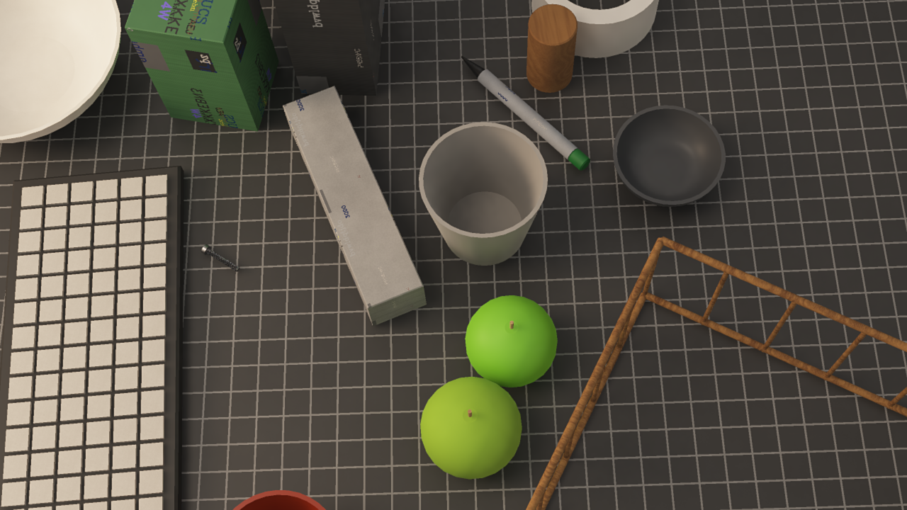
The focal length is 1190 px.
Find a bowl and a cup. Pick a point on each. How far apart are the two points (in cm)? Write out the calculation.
Bowl: pixel (669, 155), depth ≈ 91.4 cm
Cup: pixel (483, 190), depth ≈ 90.6 cm
Gap in the image plane ≈ 14.6 cm
Depth gap = 91.4 - 90.6 = 0.8 cm
Total distance = √(gap in the image plane² + depth gap²) = √(14.6² + 0.8²) = 14.6 cm
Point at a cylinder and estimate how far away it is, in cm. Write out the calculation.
Location: (550, 47)
Opposite edges: (527, 47), (574, 49)
Size in pixels = √((574 - 527)² + (49 - 47)²) = 47 px
Actual size ≈ 3.6 cm
Depth = focal length × actual size / size in pixels = 1190 × 3.6 / 47 = 91.1 cm
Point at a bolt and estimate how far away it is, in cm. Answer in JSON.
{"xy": [218, 257], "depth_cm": 89.3}
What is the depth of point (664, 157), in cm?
91.4
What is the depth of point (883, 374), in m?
0.845
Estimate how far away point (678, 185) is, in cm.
90.4
